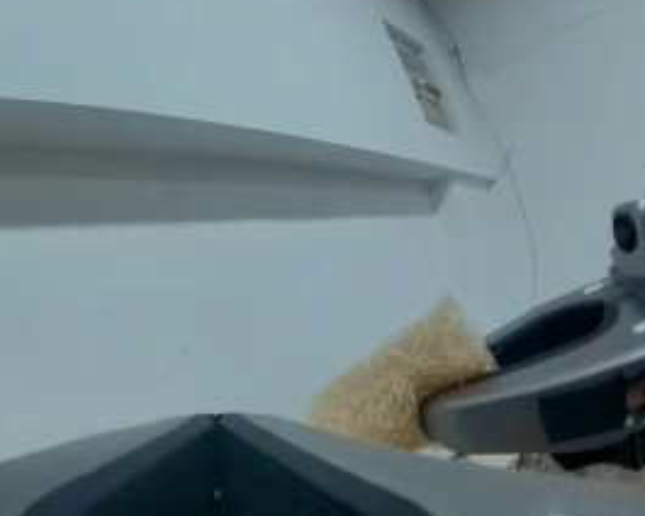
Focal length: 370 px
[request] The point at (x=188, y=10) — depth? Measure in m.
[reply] 0.668
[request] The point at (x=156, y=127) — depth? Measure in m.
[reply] 0.592
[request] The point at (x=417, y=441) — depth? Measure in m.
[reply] 0.162
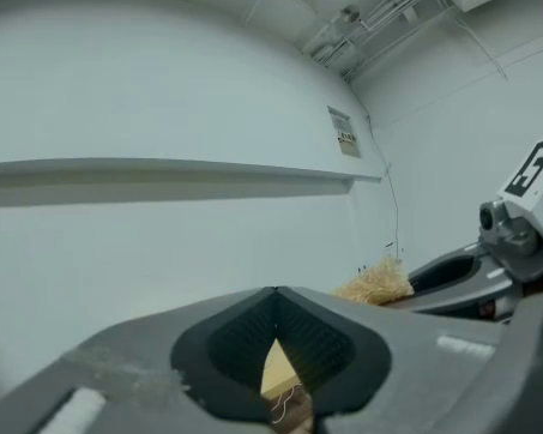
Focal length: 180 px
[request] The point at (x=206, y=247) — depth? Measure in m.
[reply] 0.907
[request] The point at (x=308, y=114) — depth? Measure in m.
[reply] 1.350
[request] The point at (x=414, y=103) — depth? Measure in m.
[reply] 1.510
